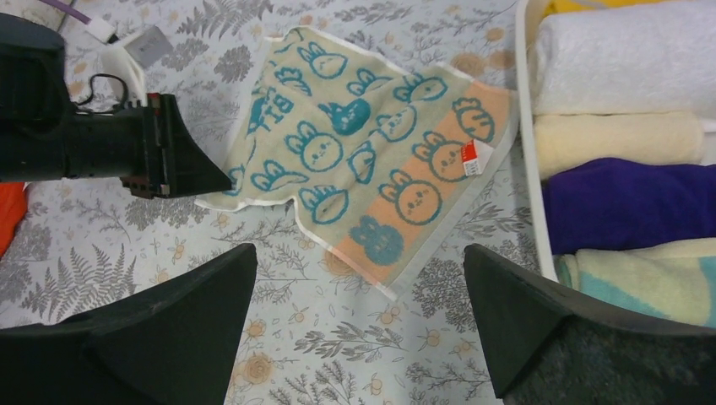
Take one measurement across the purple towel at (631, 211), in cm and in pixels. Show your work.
Physical span ≈ 7.2 cm
Edges: (628, 161), (634, 248)
Span in pixels = √((634 - 628)² + (248 - 161)²) = 87 px
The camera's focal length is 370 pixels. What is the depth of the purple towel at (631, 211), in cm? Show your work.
Depth = focal length · physical span / span in pixels = 370 · 7.2 / 87 = 30.6 cm
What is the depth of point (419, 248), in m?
0.371
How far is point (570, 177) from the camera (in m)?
0.310
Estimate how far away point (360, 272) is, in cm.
37.0
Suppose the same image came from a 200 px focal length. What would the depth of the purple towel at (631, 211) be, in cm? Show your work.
Depth = focal length · physical span / span in pixels = 200 · 7.2 / 87 = 16.6 cm
